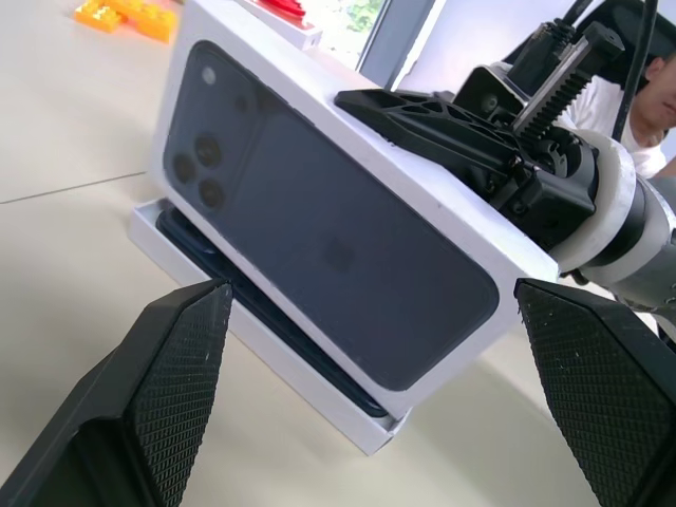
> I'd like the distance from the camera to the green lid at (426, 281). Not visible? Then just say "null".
null
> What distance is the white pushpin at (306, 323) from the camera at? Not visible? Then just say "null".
null
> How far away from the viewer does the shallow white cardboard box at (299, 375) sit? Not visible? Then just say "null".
It's 19.4 cm away.
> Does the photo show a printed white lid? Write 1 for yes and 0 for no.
1
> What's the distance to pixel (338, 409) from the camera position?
Its depth is about 19.0 cm.
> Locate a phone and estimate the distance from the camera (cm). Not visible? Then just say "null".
(283, 319), 20.0 cm
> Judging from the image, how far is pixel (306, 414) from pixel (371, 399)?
Best guess: 3.1 cm.
